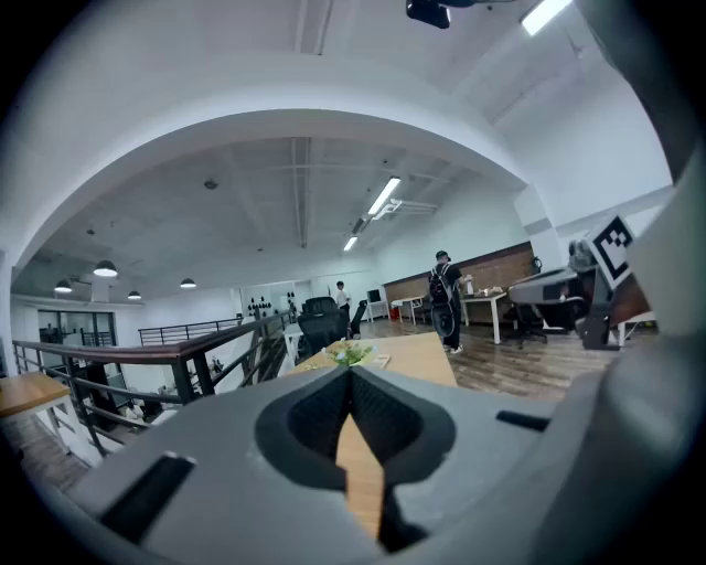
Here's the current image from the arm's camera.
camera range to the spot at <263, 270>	4870 mm.
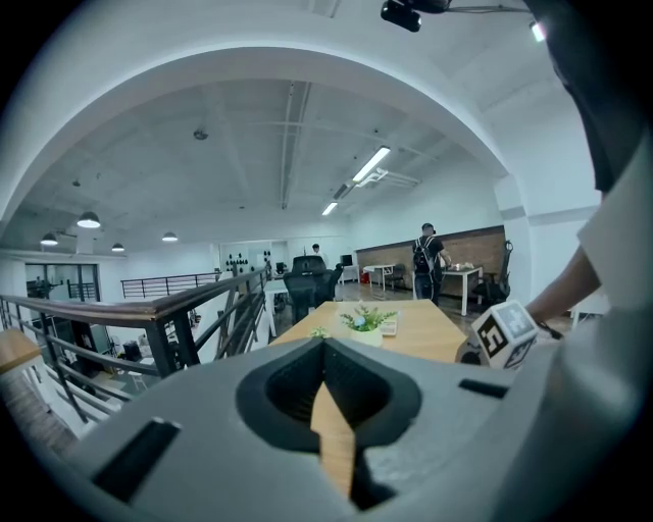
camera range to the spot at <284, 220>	5090 mm.
